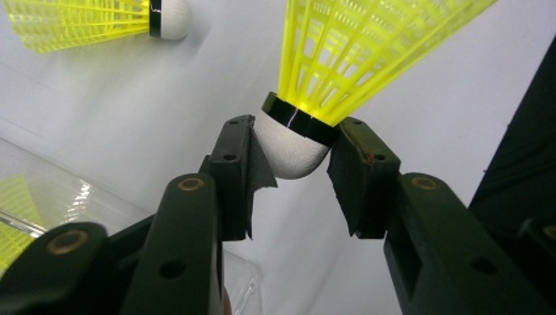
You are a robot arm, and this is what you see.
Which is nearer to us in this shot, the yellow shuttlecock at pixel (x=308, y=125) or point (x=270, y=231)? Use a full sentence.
Checking the yellow shuttlecock at pixel (x=308, y=125) against point (x=270, y=231), the one with less depth is the yellow shuttlecock at pixel (x=308, y=125).

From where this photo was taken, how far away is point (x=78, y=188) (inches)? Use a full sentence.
In camera coordinates, point (x=78, y=188) has a depth of 6.9 in.

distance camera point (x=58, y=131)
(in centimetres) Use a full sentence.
The range from the camera to point (x=58, y=131) is 17.2 cm.

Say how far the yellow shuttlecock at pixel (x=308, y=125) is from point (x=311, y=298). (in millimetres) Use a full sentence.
In the real scene, the yellow shuttlecock at pixel (x=308, y=125) and point (x=311, y=298) are separated by 141 mm, point to point.

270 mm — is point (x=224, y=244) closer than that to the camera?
yes

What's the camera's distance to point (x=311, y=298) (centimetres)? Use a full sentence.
The distance from the camera to point (x=311, y=298) is 18.9 cm.

